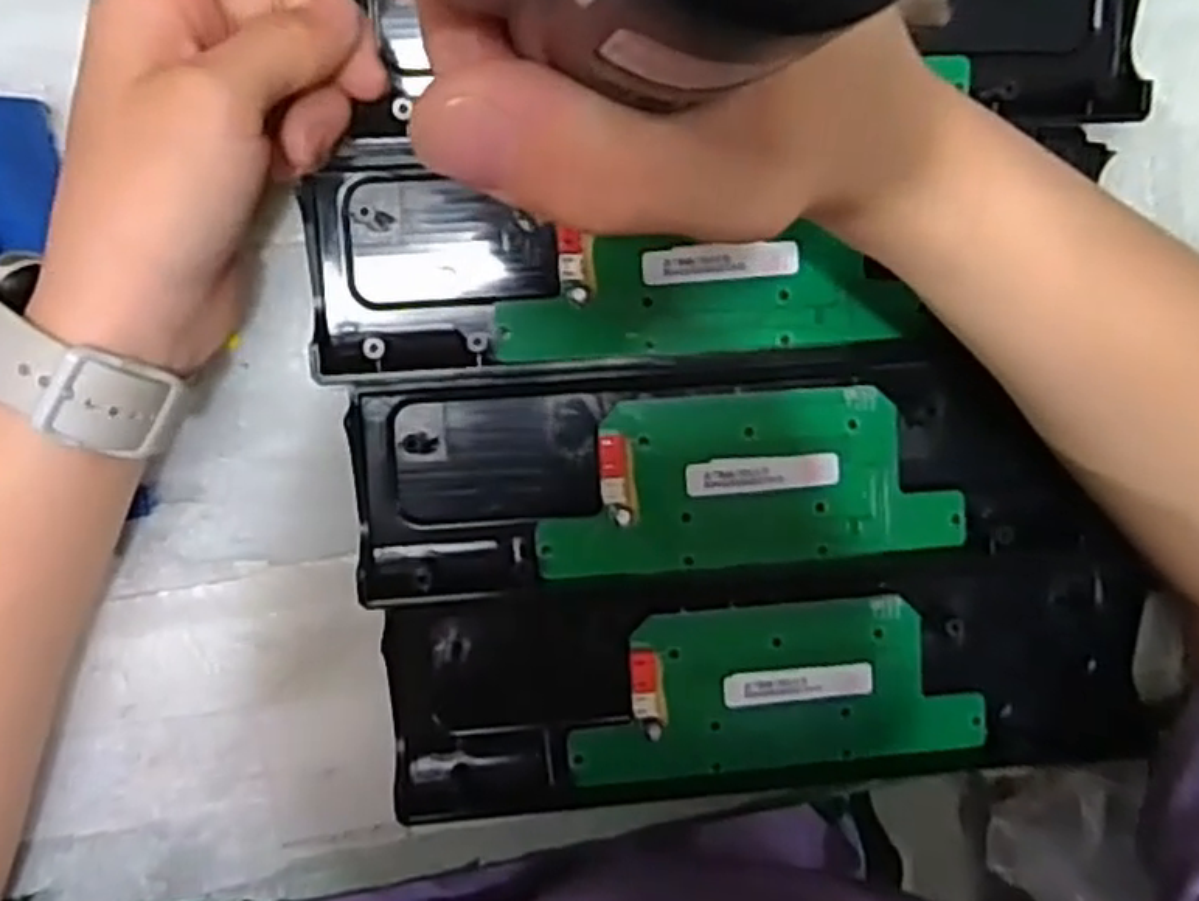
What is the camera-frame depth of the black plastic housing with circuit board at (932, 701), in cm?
33.0
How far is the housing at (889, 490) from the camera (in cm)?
32.1
